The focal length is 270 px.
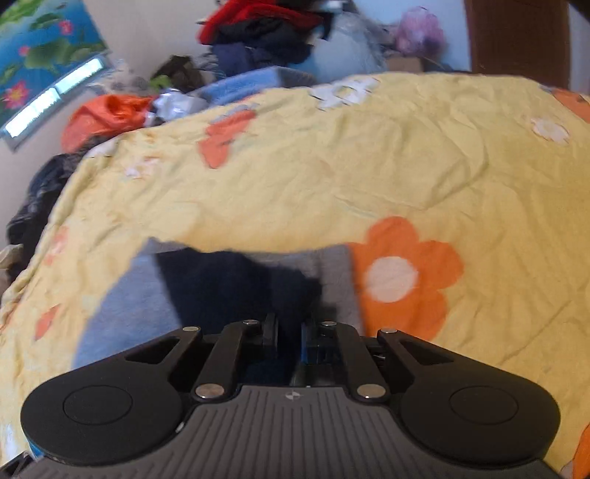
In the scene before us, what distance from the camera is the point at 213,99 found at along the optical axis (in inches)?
25.30

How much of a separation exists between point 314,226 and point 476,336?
0.475ft

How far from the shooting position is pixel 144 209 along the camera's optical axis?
0.334 m

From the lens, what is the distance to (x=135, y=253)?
281mm

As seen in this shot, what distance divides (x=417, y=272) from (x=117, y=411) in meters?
0.168

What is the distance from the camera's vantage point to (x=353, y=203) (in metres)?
0.217

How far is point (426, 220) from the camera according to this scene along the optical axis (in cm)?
18.3

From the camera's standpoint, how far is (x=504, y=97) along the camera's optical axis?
238mm

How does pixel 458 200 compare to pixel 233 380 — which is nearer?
pixel 233 380

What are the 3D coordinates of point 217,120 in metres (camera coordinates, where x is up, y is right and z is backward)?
(0.219, -0.130, -0.431)

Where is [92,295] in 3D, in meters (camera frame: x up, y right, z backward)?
(-0.058, -0.241, -0.263)

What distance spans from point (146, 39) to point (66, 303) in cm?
280.3

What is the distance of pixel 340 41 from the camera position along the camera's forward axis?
1.167 metres

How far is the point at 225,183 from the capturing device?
11.70 inches

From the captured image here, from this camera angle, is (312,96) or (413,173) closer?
(413,173)

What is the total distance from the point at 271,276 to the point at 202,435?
12.8 centimetres

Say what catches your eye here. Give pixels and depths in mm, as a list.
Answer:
- orange bag (107, 114): 646 mm

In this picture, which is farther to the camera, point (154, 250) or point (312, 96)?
point (312, 96)
